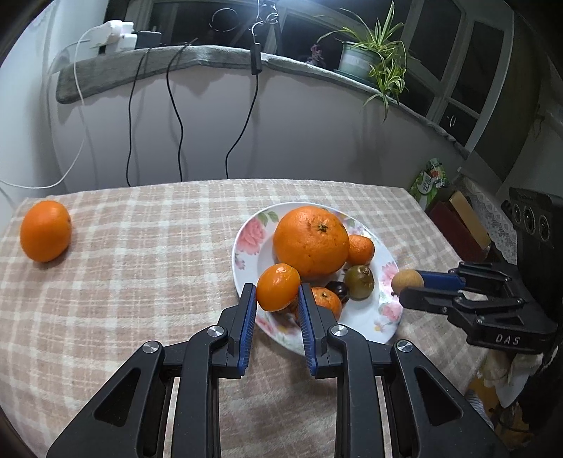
the spot at pixel 247,195 depth estimate: 29 cm
the spot at pixel 190,357 depth estimate: 6 cm
the spot at pixel 289,396 depth estimate: 13 cm
the spot at pixel 238,171 depth estimate: 51 cm
the spot at pixel 308,329 depth estimate: 8 cm
the spot at pixel 268,126 depth estimate: 44 cm
